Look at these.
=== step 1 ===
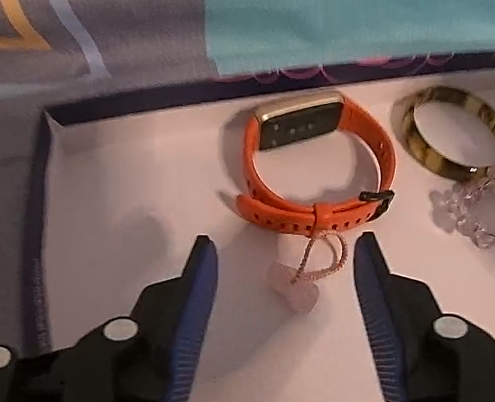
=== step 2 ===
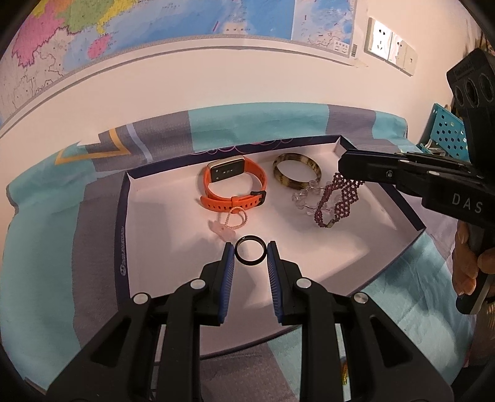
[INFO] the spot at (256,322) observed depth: 12.0 cm
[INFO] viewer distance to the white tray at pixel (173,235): 16.3 cm
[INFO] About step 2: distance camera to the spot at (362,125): 36.6 cm
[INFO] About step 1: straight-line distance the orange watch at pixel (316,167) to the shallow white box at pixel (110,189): 9.2 cm
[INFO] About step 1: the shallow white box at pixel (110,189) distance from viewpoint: 18.3 cm
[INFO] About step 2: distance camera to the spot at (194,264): 14.7 cm
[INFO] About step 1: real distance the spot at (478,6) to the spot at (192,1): 21.3 cm
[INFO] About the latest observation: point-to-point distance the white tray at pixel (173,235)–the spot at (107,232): 7.8 cm
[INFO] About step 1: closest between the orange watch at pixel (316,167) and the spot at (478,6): The orange watch at pixel (316,167)
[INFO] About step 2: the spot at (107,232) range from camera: 15.5 cm
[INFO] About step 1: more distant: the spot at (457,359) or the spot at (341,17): The spot at (341,17)
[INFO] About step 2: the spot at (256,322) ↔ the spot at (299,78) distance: 34.2 cm
